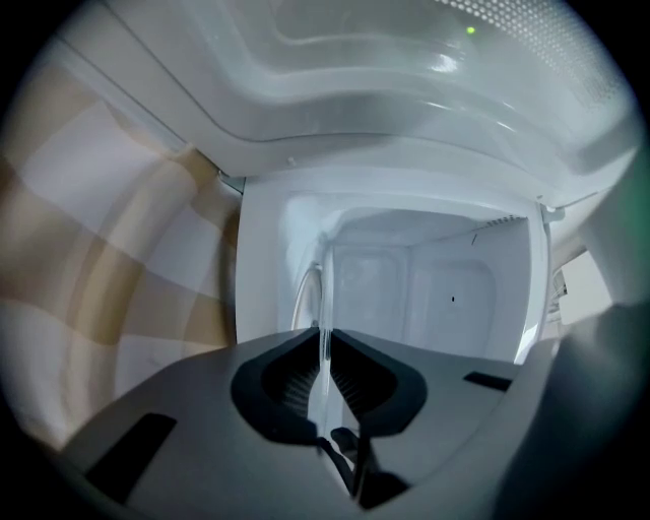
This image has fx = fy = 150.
camera depth of the spot at pixel (x=322, y=156) - 2 inches.
the spot at pixel (x=200, y=247) depth value - 3 inches.
closer to viewer the spot at pixel (x=193, y=230) vs the spot at pixel (x=363, y=219) - The spot at pixel (x=193, y=230).
distance camera to the spot at pixel (x=278, y=283) - 3 inches.
the spot at pixel (x=412, y=146) z distance from camera - 2 inches.
Euclidean the spot at pixel (x=193, y=230)–the spot at pixel (x=412, y=146) - 4 inches.
Distance (the spot at pixel (x=363, y=219), the spot at pixel (x=278, y=283)) - 7 inches.
